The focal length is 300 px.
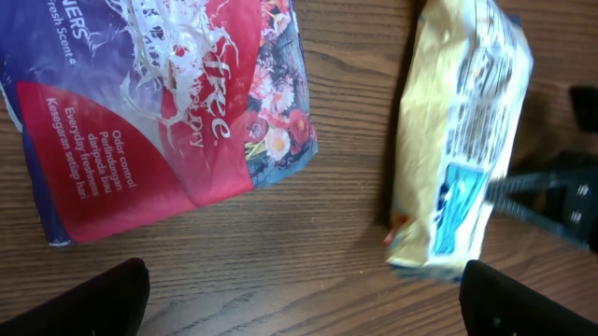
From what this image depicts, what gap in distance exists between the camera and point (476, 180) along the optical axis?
21.8 centimetres

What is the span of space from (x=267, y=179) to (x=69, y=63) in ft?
0.29

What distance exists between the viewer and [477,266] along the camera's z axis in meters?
0.09

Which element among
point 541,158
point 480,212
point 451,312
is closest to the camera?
point 480,212

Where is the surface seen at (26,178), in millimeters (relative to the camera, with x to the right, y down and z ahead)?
(-141, 5, 155)

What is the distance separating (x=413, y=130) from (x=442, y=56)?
0.05 m

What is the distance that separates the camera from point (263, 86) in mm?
134

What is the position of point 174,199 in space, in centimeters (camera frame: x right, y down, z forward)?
(-5.3, 1.3, 12.9)

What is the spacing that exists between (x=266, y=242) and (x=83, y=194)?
0.369ft

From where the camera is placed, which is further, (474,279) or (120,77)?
(120,77)

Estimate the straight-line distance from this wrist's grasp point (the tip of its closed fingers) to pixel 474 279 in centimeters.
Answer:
5.2

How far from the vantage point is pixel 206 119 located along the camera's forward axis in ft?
0.41

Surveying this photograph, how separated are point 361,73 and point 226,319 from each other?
19.1cm

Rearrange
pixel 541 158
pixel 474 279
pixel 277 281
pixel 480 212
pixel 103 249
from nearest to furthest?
1. pixel 474 279
2. pixel 103 249
3. pixel 277 281
4. pixel 480 212
5. pixel 541 158

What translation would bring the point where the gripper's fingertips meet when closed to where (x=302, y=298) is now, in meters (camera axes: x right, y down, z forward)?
(0.003, 0.058, 0.118)

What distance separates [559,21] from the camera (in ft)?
0.94

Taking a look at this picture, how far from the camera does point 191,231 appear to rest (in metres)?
0.18

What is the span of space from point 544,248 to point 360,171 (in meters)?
0.23

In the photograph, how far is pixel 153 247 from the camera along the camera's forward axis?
178mm

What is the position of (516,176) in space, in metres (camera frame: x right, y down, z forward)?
(0.173, 0.006, 0.241)

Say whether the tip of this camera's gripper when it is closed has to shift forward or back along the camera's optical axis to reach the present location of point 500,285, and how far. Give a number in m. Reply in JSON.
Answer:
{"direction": "back", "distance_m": 0.018}

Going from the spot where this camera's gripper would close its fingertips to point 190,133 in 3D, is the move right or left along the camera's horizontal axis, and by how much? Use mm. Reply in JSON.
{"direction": "left", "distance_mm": 44}

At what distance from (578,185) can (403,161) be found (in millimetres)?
135

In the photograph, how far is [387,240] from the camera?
8.96 inches

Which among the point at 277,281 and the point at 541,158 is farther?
the point at 541,158

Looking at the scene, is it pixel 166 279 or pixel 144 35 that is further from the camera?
pixel 166 279

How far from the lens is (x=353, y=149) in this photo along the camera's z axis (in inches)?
8.61
